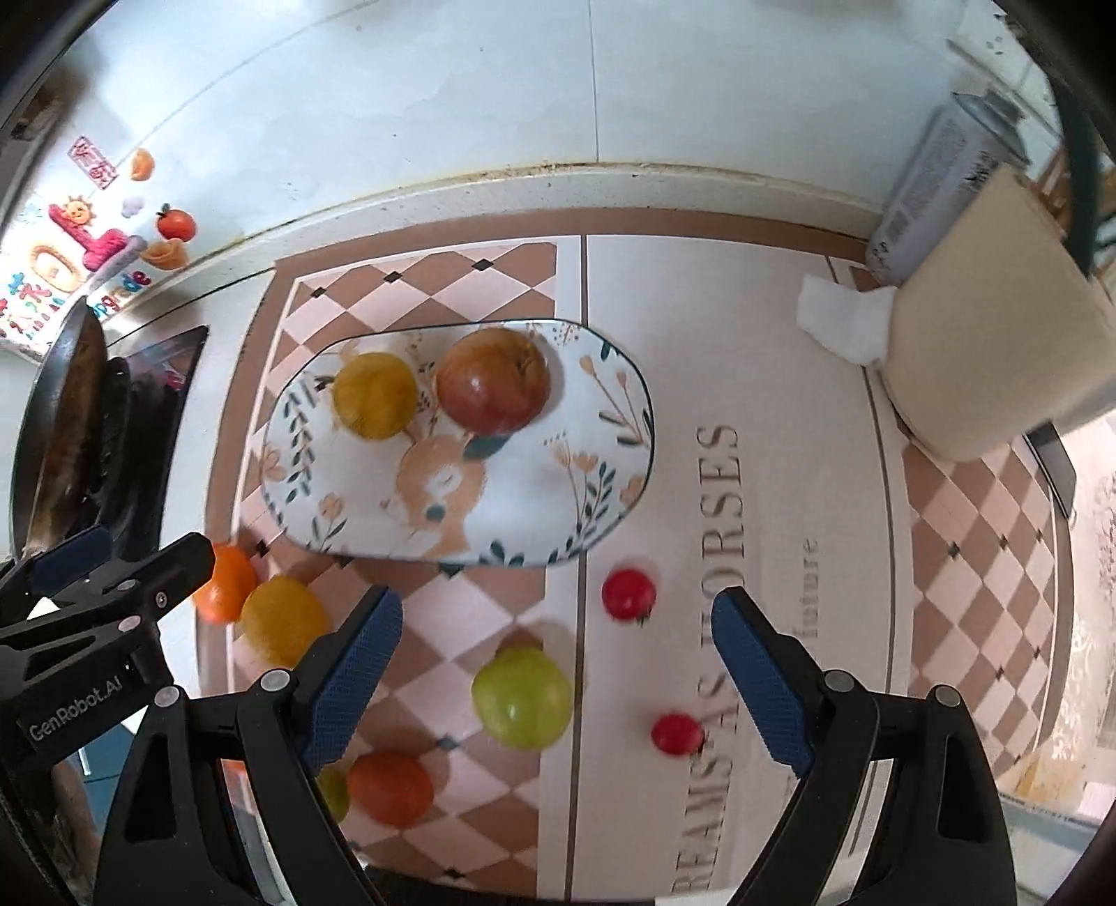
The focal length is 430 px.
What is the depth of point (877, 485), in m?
0.250
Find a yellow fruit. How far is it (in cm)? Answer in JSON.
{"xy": [284, 617], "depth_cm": 21.7}
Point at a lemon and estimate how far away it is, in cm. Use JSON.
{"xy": [374, 388], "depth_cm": 23.7}
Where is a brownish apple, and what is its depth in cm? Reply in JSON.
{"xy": [494, 378], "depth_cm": 22.9}
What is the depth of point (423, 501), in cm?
27.1
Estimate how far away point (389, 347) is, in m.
0.288
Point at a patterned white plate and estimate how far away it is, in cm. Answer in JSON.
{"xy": [436, 492], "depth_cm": 27.2}
